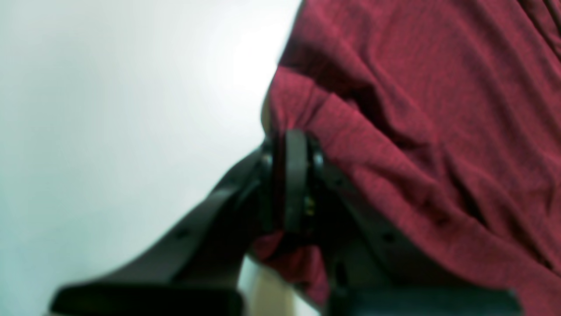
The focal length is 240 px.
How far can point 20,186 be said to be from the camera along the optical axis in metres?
0.101

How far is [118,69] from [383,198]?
152 millimetres

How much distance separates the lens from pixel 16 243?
0.101m

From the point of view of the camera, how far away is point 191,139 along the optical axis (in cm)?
12.1

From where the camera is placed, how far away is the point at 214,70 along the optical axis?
125 millimetres

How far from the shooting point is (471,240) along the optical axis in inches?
6.02

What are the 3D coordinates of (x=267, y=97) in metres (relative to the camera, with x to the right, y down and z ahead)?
(-0.010, -0.034, 0.129)

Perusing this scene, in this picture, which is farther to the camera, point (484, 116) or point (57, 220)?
point (484, 116)

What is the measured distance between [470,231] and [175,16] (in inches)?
8.37

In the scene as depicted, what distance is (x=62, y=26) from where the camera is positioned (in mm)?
107

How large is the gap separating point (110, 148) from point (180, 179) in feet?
0.113

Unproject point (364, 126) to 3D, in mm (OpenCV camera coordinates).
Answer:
(45, -19, 135)

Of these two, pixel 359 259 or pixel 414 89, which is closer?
pixel 359 259

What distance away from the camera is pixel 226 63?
0.126 meters

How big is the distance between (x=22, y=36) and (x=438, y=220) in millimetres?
238

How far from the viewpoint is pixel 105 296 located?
1.53 inches

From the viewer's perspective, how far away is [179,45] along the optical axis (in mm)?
119

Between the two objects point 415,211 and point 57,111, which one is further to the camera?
point 415,211

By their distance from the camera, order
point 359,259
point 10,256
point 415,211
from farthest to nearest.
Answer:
1. point 415,211
2. point 10,256
3. point 359,259

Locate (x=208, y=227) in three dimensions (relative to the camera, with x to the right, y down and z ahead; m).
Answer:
(-0.021, 0.018, 0.064)

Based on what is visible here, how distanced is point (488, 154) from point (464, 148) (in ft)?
0.064

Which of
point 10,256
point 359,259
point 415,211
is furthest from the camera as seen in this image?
point 415,211

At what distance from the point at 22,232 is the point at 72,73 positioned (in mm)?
74
